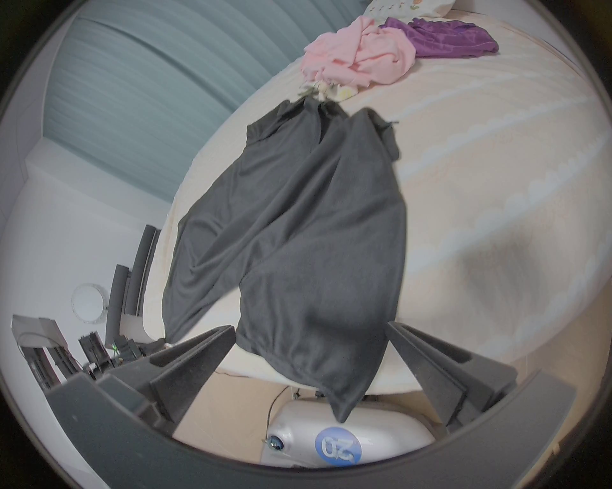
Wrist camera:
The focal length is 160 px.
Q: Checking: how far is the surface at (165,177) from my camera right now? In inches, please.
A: Approx. 64.5 inches.
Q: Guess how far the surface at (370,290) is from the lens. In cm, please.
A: Approx. 10.7 centimetres.
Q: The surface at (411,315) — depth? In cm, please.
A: Approx. 9.1 centimetres.
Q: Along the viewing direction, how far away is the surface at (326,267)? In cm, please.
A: Approx. 13.5 centimetres.
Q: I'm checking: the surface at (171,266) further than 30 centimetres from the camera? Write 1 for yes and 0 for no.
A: 1
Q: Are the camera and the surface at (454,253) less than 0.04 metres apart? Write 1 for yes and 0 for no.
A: 0
